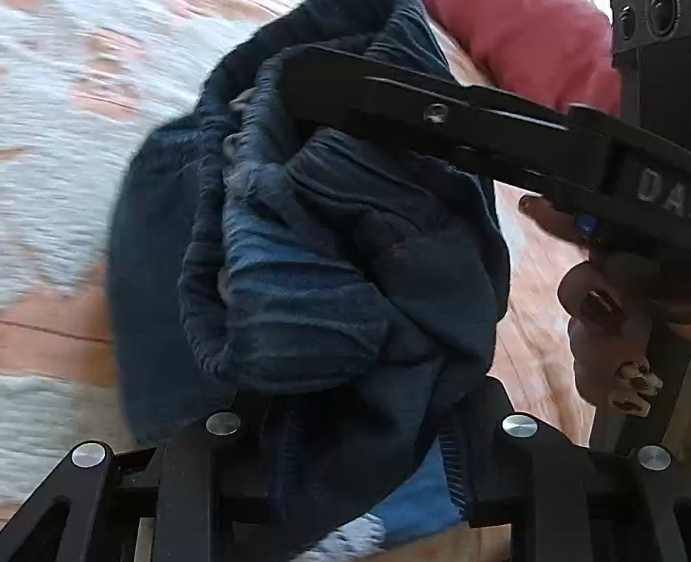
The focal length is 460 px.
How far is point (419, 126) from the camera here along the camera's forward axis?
81mm

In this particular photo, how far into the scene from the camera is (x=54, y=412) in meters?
0.137

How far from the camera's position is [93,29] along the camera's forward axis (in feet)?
0.825

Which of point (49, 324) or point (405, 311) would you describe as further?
point (49, 324)

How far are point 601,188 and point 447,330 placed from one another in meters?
0.042

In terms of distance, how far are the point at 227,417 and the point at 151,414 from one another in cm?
7.4

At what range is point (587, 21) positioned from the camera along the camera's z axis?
653 mm

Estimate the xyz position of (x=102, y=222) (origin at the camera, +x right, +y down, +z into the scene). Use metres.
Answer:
(-0.116, -0.025, 0.193)

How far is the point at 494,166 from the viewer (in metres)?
0.078

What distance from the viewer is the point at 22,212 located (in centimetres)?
16.6

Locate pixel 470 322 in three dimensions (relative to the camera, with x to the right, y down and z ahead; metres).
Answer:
(0.026, 0.009, 0.094)

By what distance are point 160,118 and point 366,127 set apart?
0.218 metres

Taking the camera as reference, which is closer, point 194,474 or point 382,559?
point 194,474

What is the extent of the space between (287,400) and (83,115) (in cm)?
22.0

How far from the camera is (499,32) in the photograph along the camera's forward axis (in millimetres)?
731

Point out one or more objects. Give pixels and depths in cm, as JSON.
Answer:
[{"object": "pink cushion", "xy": [511, 12], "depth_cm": 70.3}, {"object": "blue denim pants", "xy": [319, 243], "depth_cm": 9.2}]

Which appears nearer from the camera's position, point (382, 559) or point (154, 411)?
point (154, 411)

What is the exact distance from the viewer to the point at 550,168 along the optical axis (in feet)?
0.230
